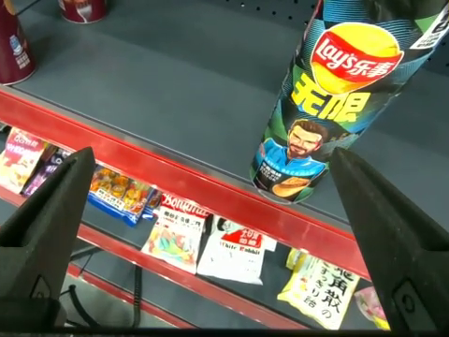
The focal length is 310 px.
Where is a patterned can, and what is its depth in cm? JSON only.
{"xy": [369, 42], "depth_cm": 14.9}
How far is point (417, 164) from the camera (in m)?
0.338
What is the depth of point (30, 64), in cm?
36.2
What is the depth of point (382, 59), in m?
0.153
